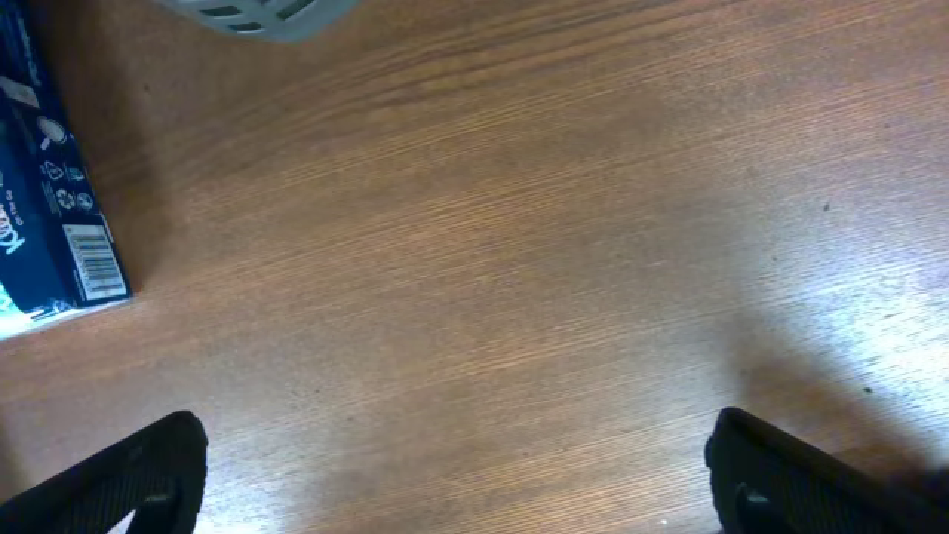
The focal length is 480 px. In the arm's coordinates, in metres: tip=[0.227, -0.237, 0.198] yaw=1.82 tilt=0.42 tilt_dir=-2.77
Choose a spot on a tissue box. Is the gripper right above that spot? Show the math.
Tissue box: at (64, 279)
Where the gripper would land: (491, 308)
Gap right in the picture ≈ -0.238 m
Gap up in the picture ≈ 0.017 m
Picture right, in the arm's axes = (cos(yaw), sin(yaw)) = (cos(1.82), sin(1.82)) = (-0.247, 0.969)
Picture up, in the arm's axes = (-sin(yaw), cos(yaw)) = (-0.969, -0.247)
Move = gap right × picture right + gap up × picture up = -0.238 × (-0.247, 0.969) + 0.017 × (-0.969, -0.247) = (0.042, -0.235) m
Goal = tip + move = (0.227, -0.237) + (0.042, -0.235) = (0.269, -0.472) m
Distance to move = √(0.042² + (-0.235)²) = 0.239 m
Lined up (within 0.02 m)? 0.239 ≥ 0.02, so no
